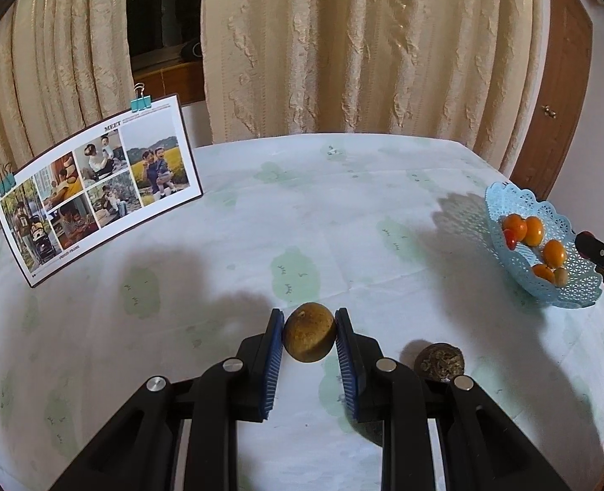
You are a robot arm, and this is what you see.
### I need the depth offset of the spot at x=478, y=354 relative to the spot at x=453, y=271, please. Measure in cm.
about -6.7 centimetres

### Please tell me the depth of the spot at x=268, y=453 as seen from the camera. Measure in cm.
about 12.3 centimetres

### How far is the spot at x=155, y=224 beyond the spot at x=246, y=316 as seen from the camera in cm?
about 8.0 centimetres

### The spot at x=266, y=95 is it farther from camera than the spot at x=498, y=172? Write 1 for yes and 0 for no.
1

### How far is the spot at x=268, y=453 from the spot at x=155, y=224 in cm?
about 27.2 centimetres

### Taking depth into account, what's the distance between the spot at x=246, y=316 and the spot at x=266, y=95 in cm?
about 52.8 centimetres

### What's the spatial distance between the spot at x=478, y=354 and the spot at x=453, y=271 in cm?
about 9.5 centimetres

